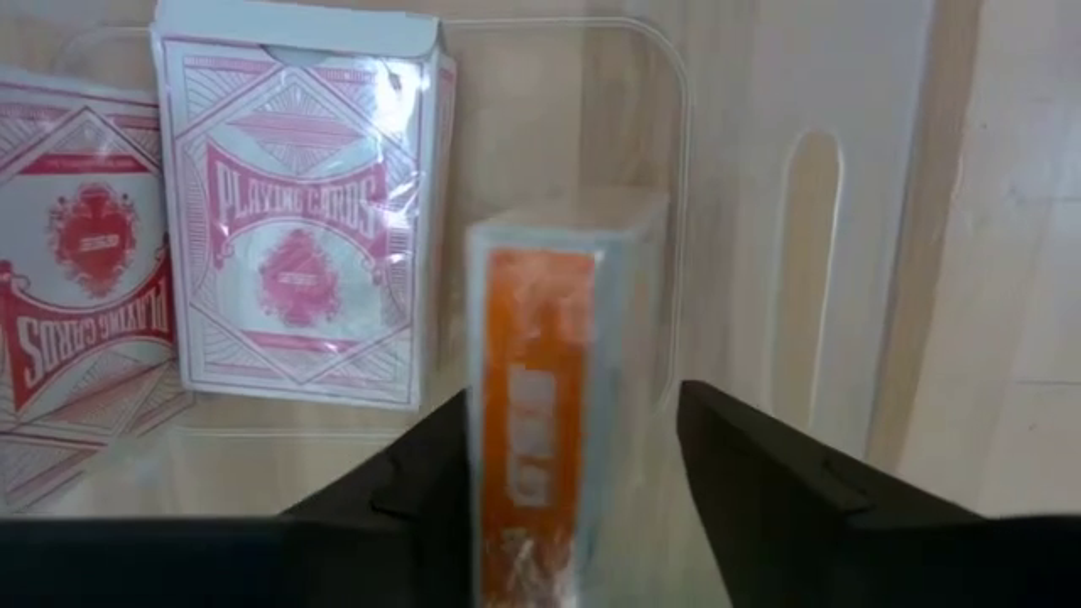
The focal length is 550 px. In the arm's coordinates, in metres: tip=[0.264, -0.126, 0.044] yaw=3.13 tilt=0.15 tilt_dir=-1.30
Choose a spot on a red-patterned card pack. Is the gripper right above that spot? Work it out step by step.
Red-patterned card pack: pixel (92, 390)
Spot straight below the gripper: (594, 404)
Error right in the image ≈ -0.118 m
Error up in the image ≈ -0.003 m
Image right, in the arm's axes = (cos(yaw), sin(yaw)) = (cos(3.13), sin(3.13)) = (-1.000, 0.012)
Image up, in the arm's axes = (-sin(yaw), cos(yaw)) = (-0.012, -1.000)
Move = error right * image right + error up * image up = -0.118 * (-1.000, 0.012) + (-0.003) * (-0.012, -1.000) = (0.118, 0.002) m
New position = tip + move = (0.264, -0.126) + (0.118, 0.002) = (0.382, -0.124) m
Distance to move = sqrt(0.118^2 + 0.002^2) = 0.118 m
Lined up (within 0.02 m)? 0.118 >= 0.02, so no
